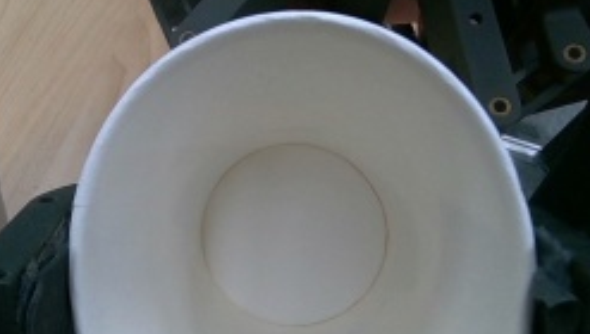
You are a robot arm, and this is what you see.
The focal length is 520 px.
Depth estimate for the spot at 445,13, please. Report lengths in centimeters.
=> 14.7 centimeters.
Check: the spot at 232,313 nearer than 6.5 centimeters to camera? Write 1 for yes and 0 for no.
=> 0
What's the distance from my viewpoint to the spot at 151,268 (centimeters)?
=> 9.8 centimeters.
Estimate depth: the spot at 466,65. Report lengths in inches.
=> 5.5 inches.
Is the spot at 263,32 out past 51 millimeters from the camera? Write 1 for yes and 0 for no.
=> 1
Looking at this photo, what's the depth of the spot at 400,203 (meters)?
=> 0.116 meters.
